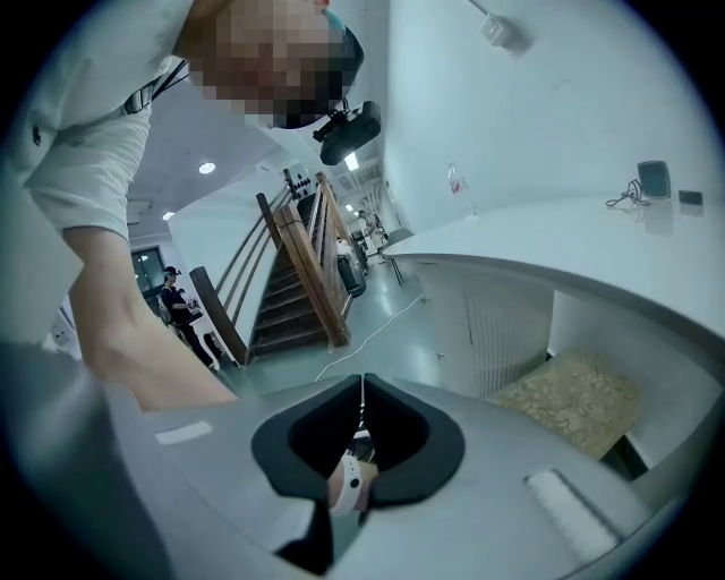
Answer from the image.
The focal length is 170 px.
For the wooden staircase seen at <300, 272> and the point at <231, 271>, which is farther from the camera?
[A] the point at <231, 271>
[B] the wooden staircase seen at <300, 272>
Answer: [A] the point at <231, 271>
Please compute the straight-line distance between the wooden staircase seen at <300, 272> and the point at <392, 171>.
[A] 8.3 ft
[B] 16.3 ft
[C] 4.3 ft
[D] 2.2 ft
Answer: [A] 8.3 ft
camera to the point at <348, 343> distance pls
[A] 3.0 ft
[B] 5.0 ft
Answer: [B] 5.0 ft
